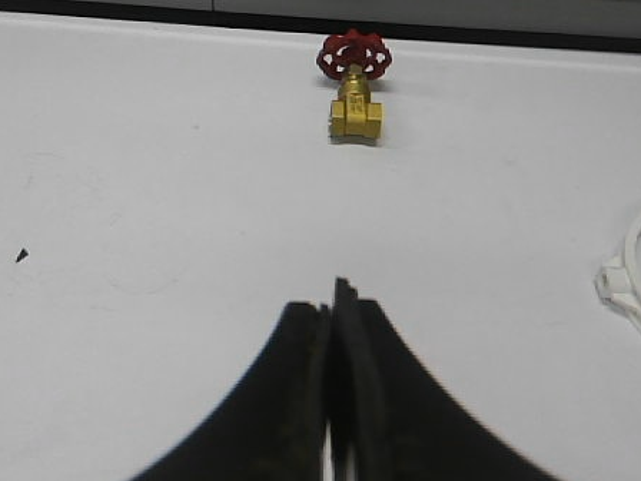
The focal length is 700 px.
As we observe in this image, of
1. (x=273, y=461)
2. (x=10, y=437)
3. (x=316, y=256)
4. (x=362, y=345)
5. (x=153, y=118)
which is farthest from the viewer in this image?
(x=153, y=118)

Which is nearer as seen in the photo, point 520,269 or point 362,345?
point 362,345

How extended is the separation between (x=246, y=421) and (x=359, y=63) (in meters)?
0.431

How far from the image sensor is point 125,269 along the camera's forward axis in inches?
15.45

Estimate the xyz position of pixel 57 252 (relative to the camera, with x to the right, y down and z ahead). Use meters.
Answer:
(-0.146, 0.006, 0.396)

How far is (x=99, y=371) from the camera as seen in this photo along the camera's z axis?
0.354 metres

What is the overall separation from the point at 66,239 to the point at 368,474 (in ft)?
1.182

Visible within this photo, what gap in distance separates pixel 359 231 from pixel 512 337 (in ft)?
0.348

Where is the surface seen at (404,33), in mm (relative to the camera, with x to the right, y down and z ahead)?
(67, -166, 554)

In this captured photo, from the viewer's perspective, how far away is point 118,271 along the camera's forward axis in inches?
15.41

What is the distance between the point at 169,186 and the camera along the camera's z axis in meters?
0.433

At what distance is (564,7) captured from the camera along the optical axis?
528mm

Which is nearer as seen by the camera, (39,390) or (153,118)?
(39,390)

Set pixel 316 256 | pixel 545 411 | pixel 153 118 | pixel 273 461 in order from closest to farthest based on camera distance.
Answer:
pixel 273 461 → pixel 545 411 → pixel 316 256 → pixel 153 118

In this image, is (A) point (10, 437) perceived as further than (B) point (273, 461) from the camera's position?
Yes

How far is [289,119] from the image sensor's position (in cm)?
48.0

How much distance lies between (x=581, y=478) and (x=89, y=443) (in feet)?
0.750

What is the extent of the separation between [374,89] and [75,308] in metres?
0.259

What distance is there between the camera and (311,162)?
45.6 cm

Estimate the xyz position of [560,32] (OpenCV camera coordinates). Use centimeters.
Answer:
(19.2, -16.6, 55.1)

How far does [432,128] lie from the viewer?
485 mm

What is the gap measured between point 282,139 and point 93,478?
0.777 ft

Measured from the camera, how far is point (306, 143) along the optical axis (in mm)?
466
